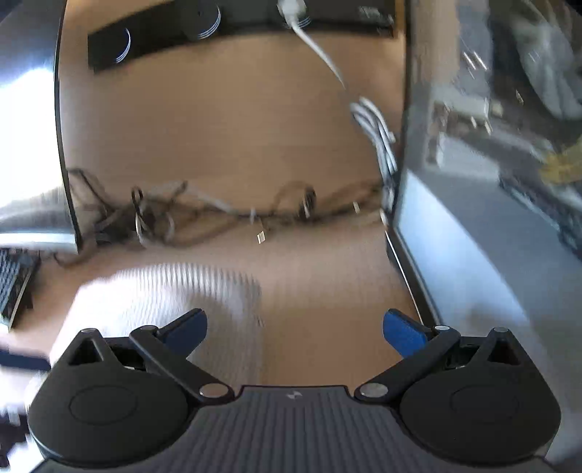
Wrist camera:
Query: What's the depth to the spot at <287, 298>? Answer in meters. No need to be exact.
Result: It's roughly 0.29 meters from the lens.
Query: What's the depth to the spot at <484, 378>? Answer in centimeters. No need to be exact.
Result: About 5 centimeters.
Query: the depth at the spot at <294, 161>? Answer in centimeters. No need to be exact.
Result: I'd say 38 centimeters.
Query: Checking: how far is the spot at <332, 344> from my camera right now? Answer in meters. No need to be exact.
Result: Roughly 0.24 meters.
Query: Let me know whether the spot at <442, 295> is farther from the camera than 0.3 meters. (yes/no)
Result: No.
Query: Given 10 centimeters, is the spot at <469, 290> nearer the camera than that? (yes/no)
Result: No.
